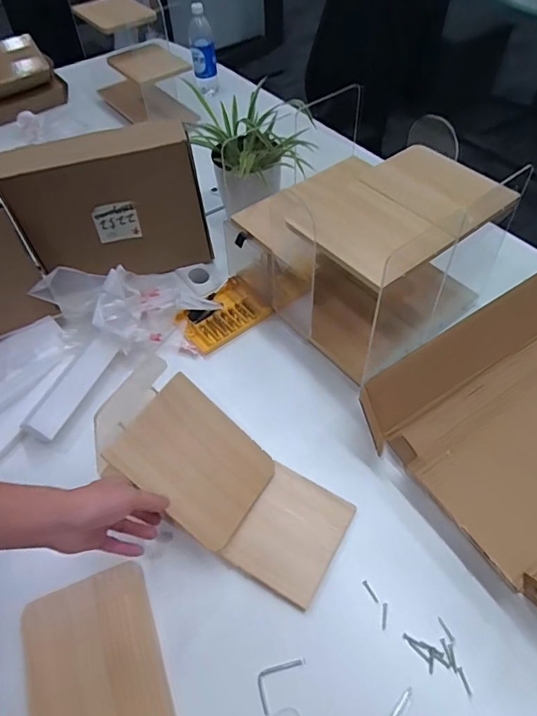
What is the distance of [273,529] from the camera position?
2.225 feet

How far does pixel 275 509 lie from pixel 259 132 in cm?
74.6

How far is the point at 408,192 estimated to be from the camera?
79.6 centimetres

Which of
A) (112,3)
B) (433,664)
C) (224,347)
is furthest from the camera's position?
(112,3)

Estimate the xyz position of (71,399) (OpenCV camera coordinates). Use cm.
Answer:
(-32.5, 6.8, 81.1)

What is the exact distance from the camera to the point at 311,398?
837mm

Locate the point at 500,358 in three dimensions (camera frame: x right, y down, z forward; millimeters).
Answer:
(394, 0, 825)

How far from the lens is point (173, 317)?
920 millimetres

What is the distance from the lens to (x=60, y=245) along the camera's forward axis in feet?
3.106

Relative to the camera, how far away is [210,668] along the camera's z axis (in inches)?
23.60

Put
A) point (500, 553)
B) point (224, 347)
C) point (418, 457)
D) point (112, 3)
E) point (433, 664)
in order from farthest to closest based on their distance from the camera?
point (112, 3) → point (224, 347) → point (418, 457) → point (500, 553) → point (433, 664)

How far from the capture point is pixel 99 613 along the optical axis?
2.111 feet

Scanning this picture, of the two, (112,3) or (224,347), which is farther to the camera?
(112,3)

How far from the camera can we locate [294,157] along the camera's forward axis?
97.3 centimetres

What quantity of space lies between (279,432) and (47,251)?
0.578 meters

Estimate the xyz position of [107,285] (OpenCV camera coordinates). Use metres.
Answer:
(-0.284, -0.129, 0.864)

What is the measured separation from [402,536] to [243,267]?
56.6cm

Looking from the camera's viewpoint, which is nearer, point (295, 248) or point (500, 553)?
point (500, 553)

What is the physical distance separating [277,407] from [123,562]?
0.333 m

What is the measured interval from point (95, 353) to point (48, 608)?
392 millimetres

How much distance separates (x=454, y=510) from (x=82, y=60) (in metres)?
2.110

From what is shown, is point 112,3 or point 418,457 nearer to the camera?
point 418,457

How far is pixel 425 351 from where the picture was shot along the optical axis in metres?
0.760
